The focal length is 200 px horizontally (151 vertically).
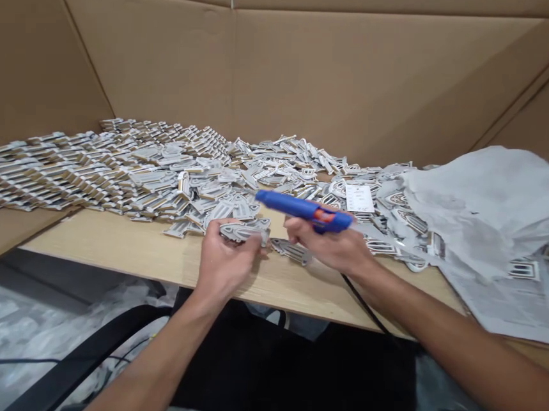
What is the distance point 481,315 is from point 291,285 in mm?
242

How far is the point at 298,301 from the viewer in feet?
0.888

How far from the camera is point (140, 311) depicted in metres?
0.344

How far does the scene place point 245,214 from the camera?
35.4cm

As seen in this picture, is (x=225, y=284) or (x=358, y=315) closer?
(x=225, y=284)

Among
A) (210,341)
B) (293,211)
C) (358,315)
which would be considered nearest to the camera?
(293,211)

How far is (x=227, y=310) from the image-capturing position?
43.6 centimetres

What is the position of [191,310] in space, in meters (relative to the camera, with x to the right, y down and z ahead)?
(-0.088, 0.147, 0.208)

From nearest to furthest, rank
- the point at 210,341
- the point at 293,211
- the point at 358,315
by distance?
1. the point at 293,211
2. the point at 358,315
3. the point at 210,341

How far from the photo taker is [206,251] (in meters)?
0.256

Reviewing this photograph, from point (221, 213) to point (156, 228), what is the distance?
0.119 meters

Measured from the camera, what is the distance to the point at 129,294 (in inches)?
30.25

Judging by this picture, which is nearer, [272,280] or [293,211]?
[293,211]

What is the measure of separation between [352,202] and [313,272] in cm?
20.3

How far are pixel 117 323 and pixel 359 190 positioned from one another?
538 millimetres

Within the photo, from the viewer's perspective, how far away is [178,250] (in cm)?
30.8

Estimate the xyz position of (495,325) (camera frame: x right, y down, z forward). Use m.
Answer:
(0.270, 0.197, 0.279)

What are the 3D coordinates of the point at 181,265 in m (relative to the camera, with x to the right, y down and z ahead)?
(-0.137, 0.118, 0.290)

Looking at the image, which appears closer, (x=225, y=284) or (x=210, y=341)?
(x=225, y=284)

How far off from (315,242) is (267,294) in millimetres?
128

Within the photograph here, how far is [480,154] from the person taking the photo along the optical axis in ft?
1.485

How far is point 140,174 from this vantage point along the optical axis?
0.336 meters

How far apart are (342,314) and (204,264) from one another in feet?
0.635
